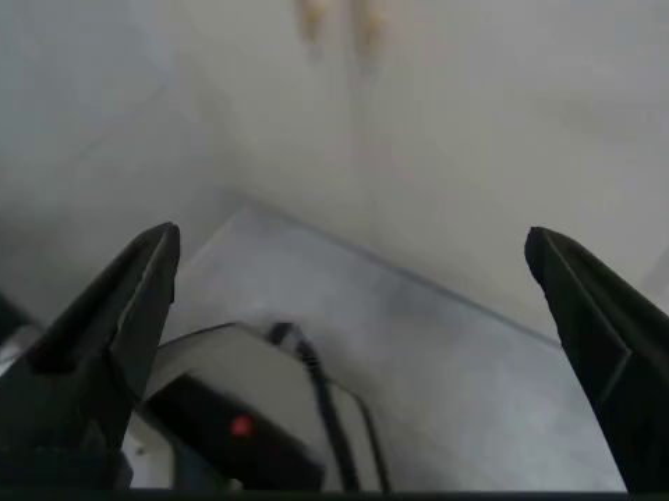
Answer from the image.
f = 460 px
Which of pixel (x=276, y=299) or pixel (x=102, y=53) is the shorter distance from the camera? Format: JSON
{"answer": "pixel (x=102, y=53)"}
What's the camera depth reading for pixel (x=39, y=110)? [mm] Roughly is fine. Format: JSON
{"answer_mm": 736}
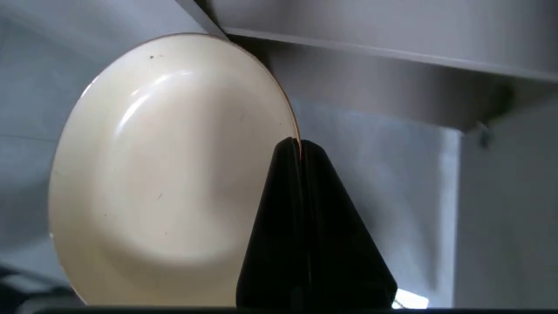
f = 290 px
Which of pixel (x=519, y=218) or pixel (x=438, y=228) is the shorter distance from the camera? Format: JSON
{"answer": "pixel (x=519, y=218)"}
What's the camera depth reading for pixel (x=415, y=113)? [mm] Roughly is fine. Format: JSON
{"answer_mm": 587}
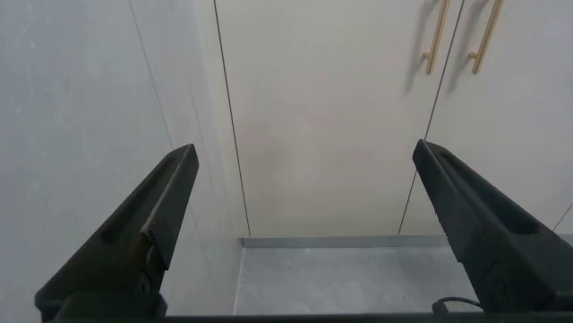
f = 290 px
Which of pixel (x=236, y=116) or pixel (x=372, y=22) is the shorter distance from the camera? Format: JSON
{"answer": "pixel (x=372, y=22)"}
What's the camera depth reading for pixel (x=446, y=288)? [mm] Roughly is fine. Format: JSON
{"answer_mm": 813}
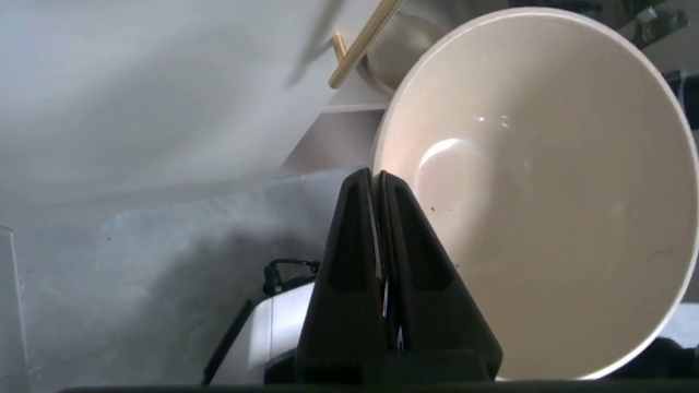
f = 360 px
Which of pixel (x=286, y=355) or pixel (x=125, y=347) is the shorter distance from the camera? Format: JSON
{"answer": "pixel (x=286, y=355)"}
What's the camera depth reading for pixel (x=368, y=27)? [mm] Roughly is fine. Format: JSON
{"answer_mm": 266}
